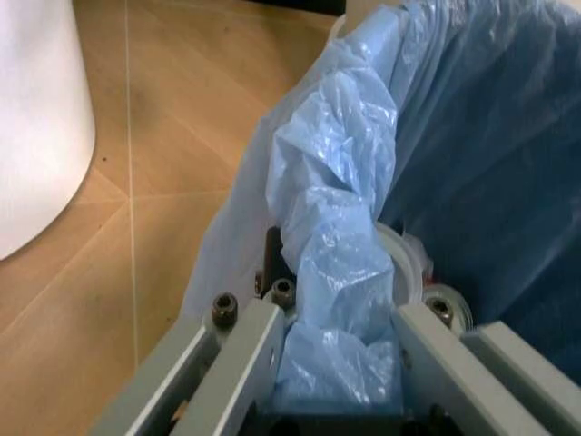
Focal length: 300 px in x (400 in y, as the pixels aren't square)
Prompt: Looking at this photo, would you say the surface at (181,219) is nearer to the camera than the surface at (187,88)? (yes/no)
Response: yes

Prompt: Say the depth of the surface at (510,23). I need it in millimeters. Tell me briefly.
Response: Roughly 156 millimetres from the viewpoint.

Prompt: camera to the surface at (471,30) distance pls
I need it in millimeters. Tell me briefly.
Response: It's 157 millimetres away.

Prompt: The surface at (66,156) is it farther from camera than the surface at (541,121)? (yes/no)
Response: yes

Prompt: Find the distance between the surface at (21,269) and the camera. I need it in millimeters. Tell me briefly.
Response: I'd estimate 354 millimetres.

